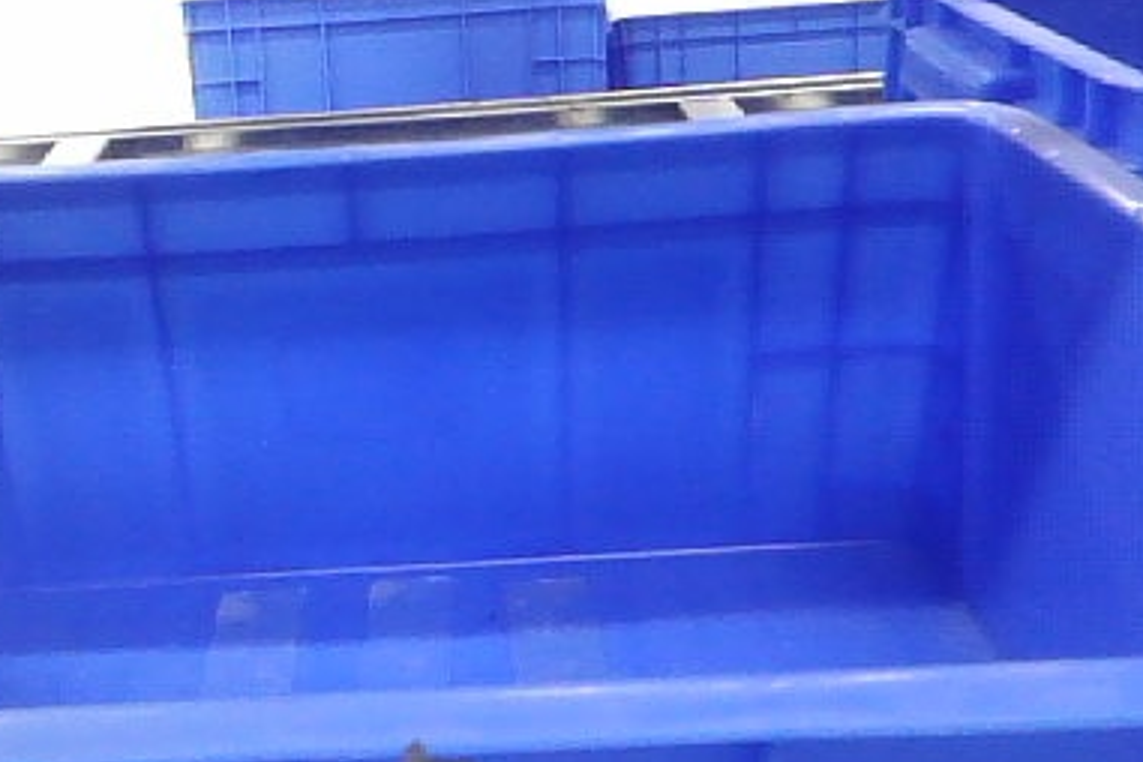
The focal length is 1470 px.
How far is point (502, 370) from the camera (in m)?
0.505
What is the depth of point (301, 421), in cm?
51.4
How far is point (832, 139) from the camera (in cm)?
47.1
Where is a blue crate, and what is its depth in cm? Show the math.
Pixel: (502, 34)
Edge pixels: (190, 60), (603, 31)
Span in the image = √((603 - 190)² + (60 - 31)²) = 414 px
Real span ≈ 40.4 cm
Distance from the camera = focal length × real span / span in the image = 1470 × 40.4 / 414 = 143.4 cm
